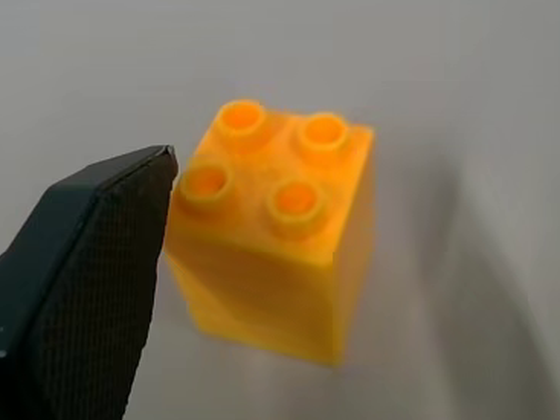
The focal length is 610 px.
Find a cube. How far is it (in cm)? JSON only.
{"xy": [278, 228], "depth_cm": 10.3}
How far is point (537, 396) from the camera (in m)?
0.12
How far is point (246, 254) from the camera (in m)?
0.10
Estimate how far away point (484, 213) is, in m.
0.15
